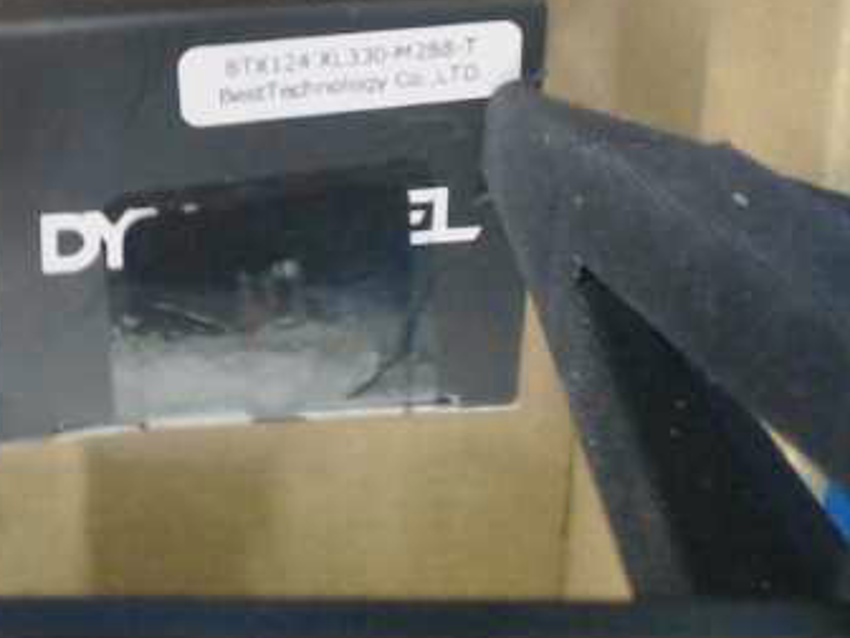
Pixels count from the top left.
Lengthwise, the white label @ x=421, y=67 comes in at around 0.034 meters.
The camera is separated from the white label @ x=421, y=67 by 0.159 meters.
